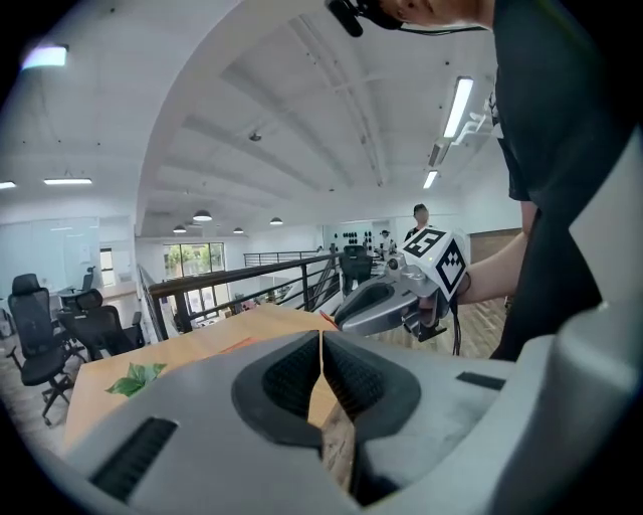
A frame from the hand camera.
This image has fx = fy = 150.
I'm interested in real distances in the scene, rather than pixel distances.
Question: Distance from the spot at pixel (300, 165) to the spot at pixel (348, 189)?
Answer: 2.26 meters.

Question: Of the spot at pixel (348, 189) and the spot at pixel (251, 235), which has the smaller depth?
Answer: The spot at pixel (348, 189).

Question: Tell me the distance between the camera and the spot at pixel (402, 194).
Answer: 5.03 meters.

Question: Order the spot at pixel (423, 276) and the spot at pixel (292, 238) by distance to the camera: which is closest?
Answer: The spot at pixel (423, 276).

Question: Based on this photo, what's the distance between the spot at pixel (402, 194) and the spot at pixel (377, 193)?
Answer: 0.95 meters.

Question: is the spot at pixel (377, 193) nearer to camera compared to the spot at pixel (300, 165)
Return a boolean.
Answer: False

